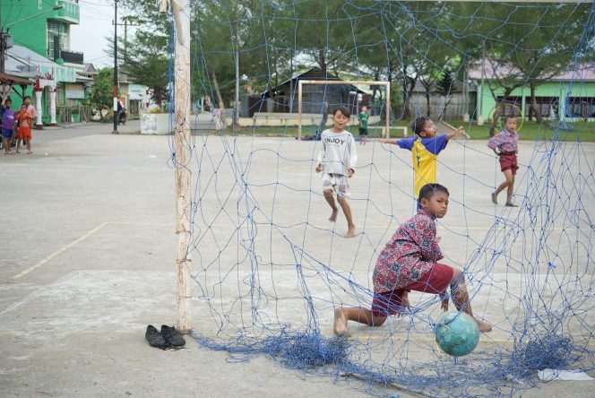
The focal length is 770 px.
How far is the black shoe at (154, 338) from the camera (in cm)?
530.9
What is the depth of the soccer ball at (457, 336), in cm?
471.5
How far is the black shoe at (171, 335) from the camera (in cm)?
534.0
